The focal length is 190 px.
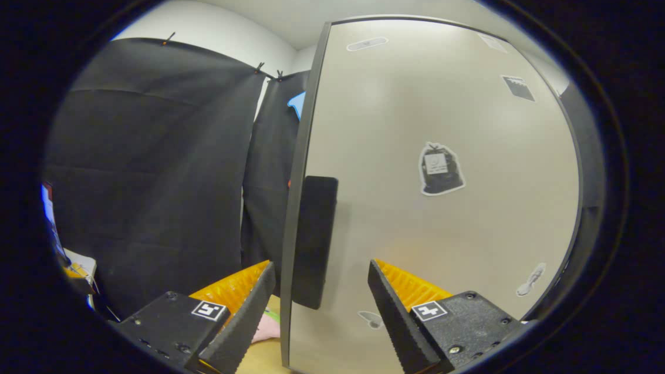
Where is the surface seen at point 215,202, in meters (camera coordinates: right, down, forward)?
(-0.605, 0.091, 0.835)

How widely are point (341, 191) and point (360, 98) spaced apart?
12.6cm

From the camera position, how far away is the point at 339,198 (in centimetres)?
19.7

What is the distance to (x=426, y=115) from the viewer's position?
167 mm

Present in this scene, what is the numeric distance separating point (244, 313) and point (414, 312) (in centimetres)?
8.9

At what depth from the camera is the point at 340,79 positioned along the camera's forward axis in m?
0.215

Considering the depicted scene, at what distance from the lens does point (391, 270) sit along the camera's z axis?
0.411 ft

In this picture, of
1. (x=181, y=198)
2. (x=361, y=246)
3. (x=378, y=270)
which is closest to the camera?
(x=378, y=270)

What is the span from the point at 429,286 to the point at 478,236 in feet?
0.287

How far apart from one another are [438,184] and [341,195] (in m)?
0.100

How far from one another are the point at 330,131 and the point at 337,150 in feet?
0.092

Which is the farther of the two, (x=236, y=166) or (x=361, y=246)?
(x=236, y=166)

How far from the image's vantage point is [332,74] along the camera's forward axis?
0.728ft

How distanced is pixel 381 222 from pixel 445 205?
65mm

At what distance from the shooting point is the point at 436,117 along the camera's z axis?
0.163 m

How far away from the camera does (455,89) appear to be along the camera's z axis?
15.2 centimetres

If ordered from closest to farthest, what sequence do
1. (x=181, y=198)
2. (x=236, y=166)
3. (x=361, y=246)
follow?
(x=361, y=246) < (x=181, y=198) < (x=236, y=166)

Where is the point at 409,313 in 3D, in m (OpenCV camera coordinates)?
(0.042, 0.074, 0.071)

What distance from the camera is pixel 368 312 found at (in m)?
0.165

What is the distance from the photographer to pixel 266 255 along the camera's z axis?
38.19 inches

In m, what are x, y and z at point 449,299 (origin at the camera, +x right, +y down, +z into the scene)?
(0.065, 0.068, 0.069)

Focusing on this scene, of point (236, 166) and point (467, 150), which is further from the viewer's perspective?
point (236, 166)
